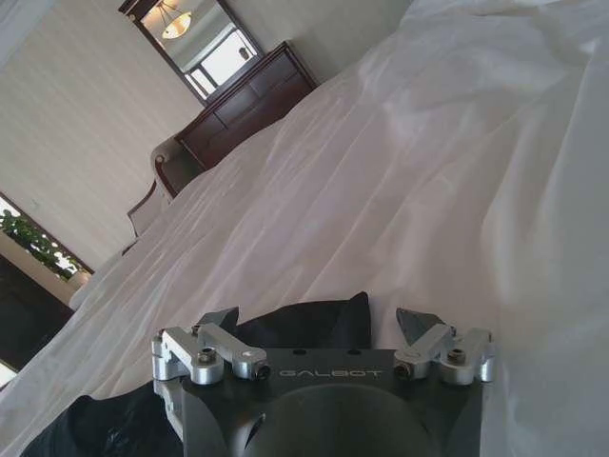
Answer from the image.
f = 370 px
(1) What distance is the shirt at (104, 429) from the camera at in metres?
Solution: 0.34
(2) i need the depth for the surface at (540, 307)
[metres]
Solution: 0.16
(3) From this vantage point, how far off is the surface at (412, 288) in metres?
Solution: 0.23
